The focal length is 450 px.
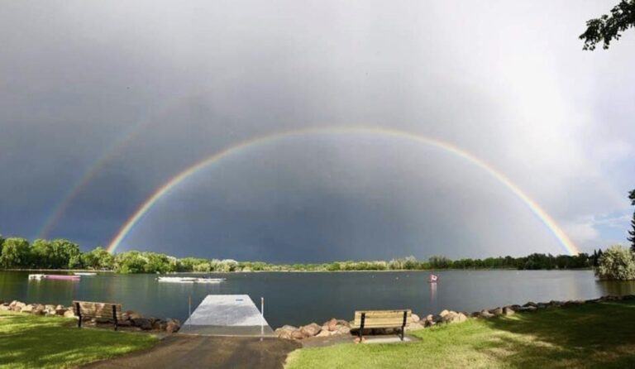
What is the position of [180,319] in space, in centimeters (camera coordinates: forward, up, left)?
(3359, -1013, 1026)

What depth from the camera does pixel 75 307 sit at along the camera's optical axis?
713 inches

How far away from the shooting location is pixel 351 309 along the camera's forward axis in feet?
154

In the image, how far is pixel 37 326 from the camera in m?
17.1

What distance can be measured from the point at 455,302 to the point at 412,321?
3887 cm

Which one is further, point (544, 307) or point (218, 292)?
point (218, 292)

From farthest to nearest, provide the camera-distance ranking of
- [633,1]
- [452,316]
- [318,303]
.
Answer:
[318,303]
[452,316]
[633,1]

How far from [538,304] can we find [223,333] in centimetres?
1558

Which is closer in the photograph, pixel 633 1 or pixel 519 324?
pixel 633 1

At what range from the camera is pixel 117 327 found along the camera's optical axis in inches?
706

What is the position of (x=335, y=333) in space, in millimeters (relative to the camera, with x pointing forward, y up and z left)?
(16828, -5604, -667)

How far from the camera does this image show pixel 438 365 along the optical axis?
11047 mm

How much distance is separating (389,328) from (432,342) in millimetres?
3090

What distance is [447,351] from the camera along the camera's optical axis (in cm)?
1262

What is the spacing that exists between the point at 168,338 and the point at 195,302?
3872 centimetres

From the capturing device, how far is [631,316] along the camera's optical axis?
15.9 meters

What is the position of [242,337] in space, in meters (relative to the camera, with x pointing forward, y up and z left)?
(16.38, -5.57, 2.73)

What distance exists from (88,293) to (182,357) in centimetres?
6458

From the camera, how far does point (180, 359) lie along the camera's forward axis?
12.4m

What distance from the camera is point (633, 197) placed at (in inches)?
696

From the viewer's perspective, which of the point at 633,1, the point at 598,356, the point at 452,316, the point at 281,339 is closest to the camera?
the point at 598,356

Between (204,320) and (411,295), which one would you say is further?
(411,295)

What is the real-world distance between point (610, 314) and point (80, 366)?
702 inches
